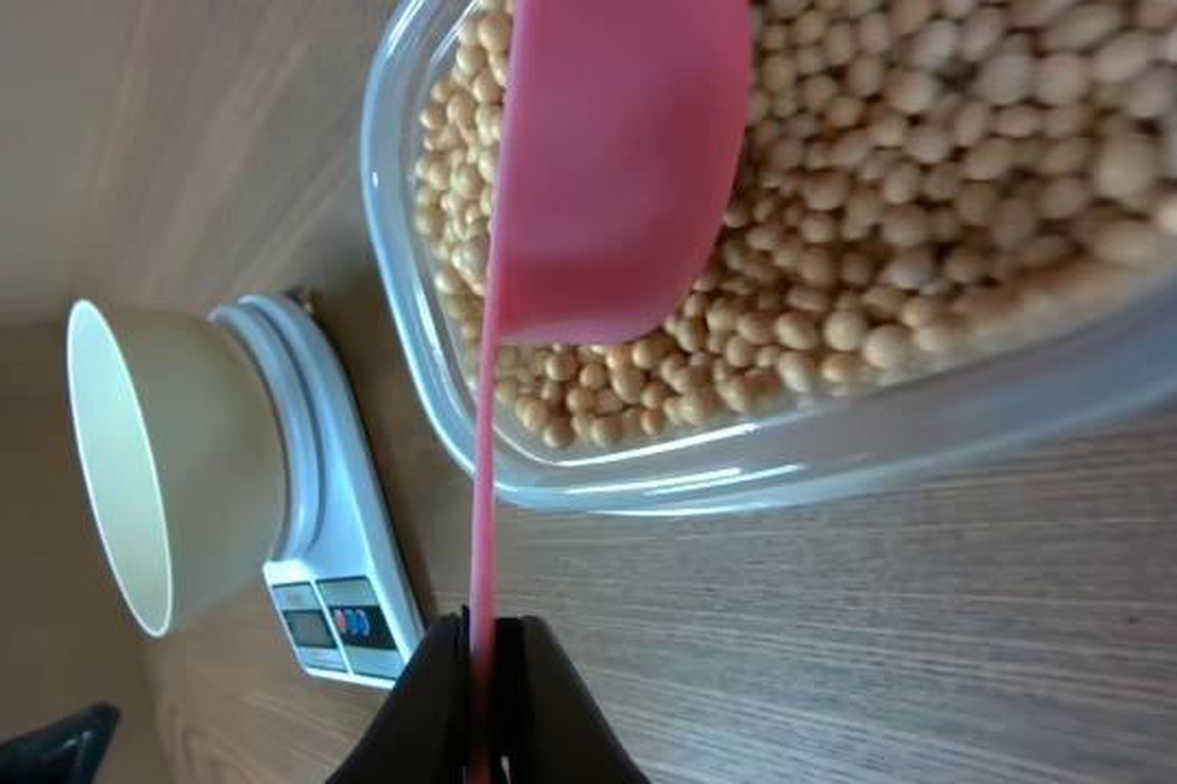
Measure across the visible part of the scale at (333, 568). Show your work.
Actual span ≈ 21.1 cm
Opposite edges: (249, 299), (369, 685)
Apparent span = √((369 - 249)² + (685 - 299)²) = 404 px
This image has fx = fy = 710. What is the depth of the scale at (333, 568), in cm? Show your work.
Depth = focal length × actual span / apparent span = 710 × 21.1 / 404 = 37.1 cm
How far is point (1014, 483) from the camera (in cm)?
14.3
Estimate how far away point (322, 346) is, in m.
0.346
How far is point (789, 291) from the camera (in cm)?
13.1
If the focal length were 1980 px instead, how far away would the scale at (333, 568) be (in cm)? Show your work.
Depth = focal length × actual span / apparent span = 1980 × 21.1 / 404 = 103.4 cm
